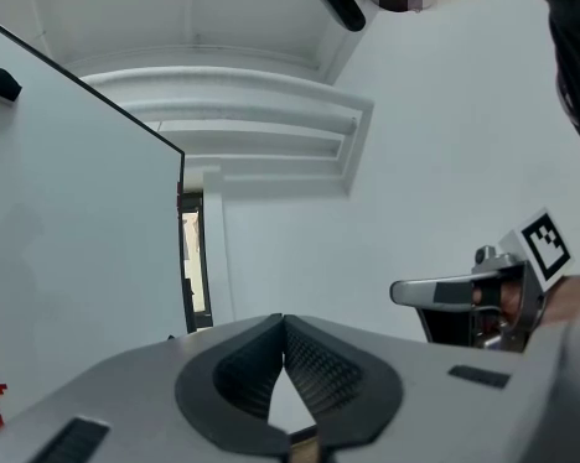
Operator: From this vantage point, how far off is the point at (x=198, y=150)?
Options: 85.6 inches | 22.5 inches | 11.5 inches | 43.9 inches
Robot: 43.9 inches
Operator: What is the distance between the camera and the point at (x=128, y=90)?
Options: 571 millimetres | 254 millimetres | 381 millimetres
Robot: 571 millimetres
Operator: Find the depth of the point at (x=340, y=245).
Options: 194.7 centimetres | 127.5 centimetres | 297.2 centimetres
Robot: 127.5 centimetres
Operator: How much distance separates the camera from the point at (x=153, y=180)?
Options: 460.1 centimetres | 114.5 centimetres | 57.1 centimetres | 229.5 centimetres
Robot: 57.1 centimetres
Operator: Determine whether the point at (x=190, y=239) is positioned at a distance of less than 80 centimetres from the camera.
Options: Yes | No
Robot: No
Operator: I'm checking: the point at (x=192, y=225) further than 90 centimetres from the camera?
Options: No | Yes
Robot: Yes
